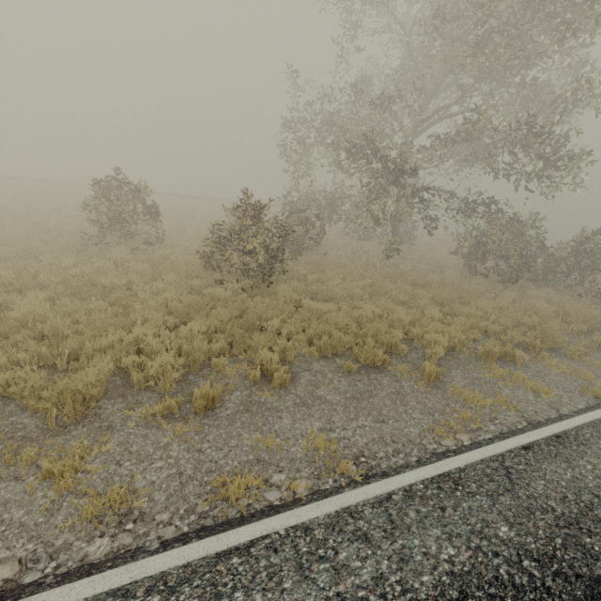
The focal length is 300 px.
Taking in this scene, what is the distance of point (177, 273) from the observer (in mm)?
10398

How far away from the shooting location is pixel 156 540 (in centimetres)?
307

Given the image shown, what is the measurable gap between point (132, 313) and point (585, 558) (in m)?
8.57

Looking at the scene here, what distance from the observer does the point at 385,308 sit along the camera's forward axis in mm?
9914

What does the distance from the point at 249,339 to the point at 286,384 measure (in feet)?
5.86

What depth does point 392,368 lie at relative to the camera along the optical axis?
22.4ft

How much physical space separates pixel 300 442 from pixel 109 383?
137 inches

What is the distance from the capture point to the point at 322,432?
4.78 m

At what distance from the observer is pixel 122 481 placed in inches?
144

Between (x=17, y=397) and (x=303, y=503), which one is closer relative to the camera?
(x=303, y=503)

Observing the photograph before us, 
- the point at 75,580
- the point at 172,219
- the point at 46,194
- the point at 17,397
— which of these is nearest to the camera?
the point at 75,580

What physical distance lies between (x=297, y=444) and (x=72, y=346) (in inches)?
189

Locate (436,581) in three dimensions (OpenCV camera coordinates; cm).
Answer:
(131, 271, 289)

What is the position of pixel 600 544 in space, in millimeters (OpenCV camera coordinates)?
(3411, 2770, 3416)

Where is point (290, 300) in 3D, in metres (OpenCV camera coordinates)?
(-0.31, 0.01, 9.48)

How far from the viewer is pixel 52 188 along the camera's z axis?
29031mm

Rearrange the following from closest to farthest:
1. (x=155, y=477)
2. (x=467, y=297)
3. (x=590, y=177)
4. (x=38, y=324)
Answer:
(x=155, y=477) → (x=38, y=324) → (x=467, y=297) → (x=590, y=177)

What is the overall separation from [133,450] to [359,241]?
21197 millimetres

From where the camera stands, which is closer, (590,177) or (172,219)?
(172,219)

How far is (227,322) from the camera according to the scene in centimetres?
816

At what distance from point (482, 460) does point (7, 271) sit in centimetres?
1239

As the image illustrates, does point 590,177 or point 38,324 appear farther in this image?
point 590,177

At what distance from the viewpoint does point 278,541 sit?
310cm
